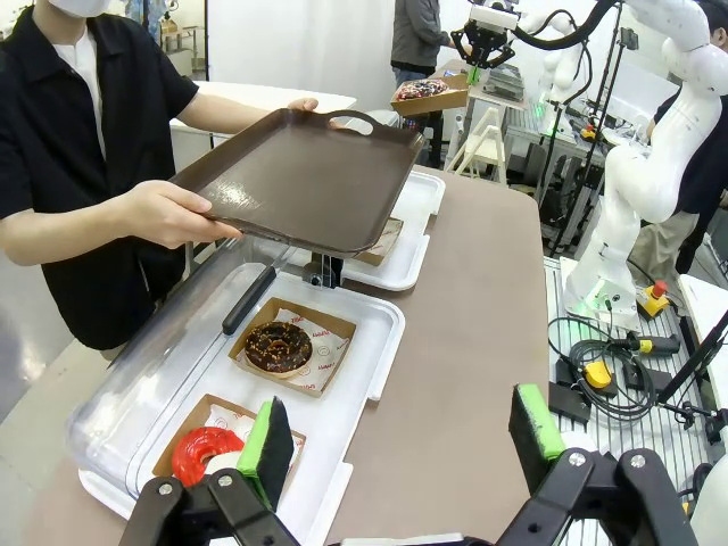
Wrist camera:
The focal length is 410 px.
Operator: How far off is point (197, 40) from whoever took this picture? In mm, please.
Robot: 3296 mm
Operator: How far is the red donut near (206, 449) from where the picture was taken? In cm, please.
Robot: 41.8 cm
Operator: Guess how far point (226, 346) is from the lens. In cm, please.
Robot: 57.0 cm
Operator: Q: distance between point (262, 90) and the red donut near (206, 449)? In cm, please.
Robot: 162.3 cm
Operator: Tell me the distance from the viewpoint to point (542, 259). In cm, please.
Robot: 83.8 cm
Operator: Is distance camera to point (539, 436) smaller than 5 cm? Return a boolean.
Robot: False
